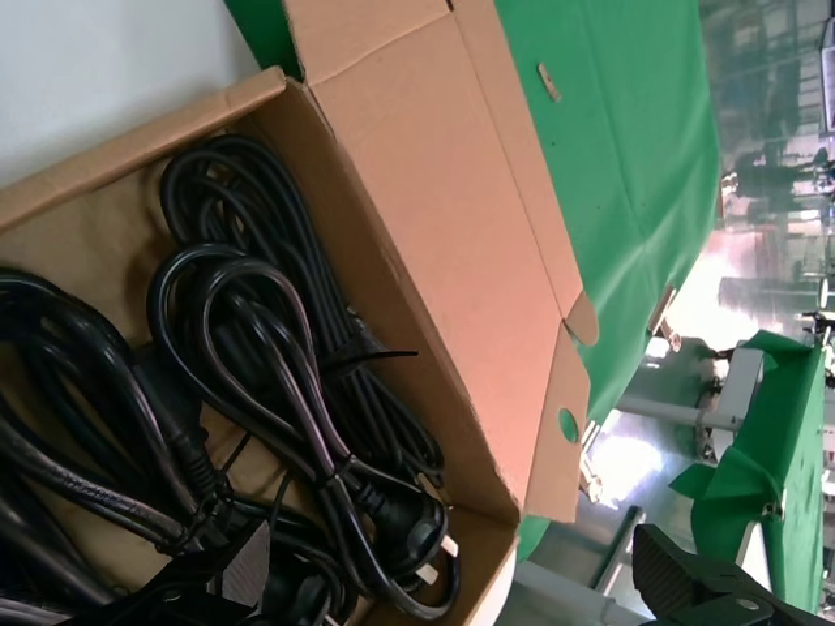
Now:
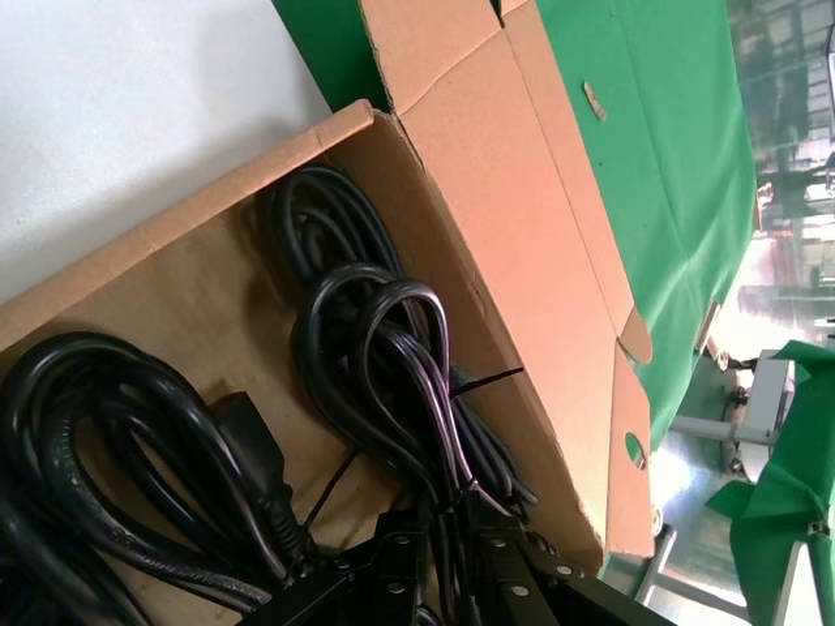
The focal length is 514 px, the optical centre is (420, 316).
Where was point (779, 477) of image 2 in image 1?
[738, 461]
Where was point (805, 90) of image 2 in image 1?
[797, 85]
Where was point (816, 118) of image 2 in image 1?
[806, 113]
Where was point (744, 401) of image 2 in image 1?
[718, 390]
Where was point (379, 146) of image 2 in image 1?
[295, 112]
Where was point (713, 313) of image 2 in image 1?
[668, 297]
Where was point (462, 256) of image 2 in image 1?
[375, 223]
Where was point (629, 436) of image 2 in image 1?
[563, 411]
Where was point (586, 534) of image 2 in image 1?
[502, 495]
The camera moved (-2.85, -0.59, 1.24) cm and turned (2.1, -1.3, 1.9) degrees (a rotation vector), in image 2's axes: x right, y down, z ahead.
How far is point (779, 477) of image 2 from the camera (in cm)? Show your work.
Match in image 1: (738, 461)
Lens distortion: small
Corrected for the turn = (738, 461) rotated by (-2.1, 1.3, -1.9) degrees = (763, 473)
Shift in x = 763 - 779 = -16 px
Pixels from centre = 763 - 420 = 343 px
Depth = (focal length * move right - pixels from centre * move ahead) / shift = (514 * (-2.85) - 343 * 1.24) / (-16) = (-1464.9 - 425.32) / (-16) = -1890.22 / (-16) = 118.1 cm
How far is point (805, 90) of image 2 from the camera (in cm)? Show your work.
Match in image 1: (797, 85)
Lens distortion: small
Corrected for the turn = (797, 85) rotated by (-2.1, 1.3, -1.9) degrees = (801, 91)
Shift in x = 801 - 805 = -4 px, too small to triangulate
Estimated depth ~ 401.2 cm
